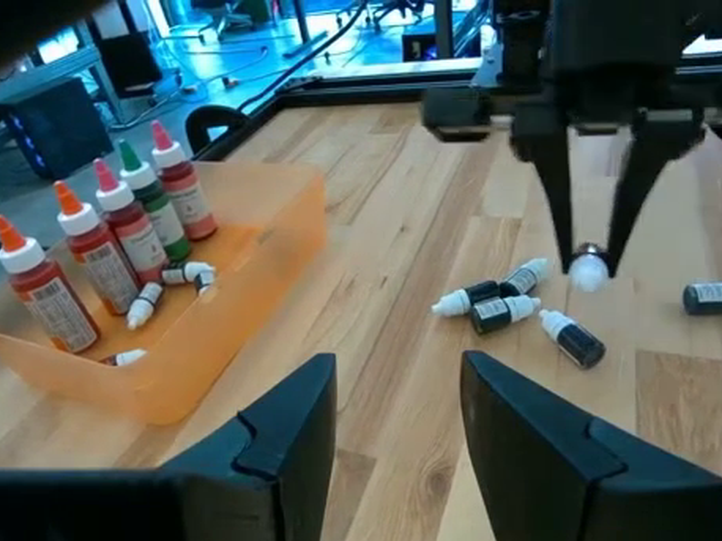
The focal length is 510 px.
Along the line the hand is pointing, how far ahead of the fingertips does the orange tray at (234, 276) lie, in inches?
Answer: 10 in
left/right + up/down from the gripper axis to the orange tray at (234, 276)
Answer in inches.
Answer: 4 in left / 2 in down
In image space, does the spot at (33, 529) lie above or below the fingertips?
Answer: below
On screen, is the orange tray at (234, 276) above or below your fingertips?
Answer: above
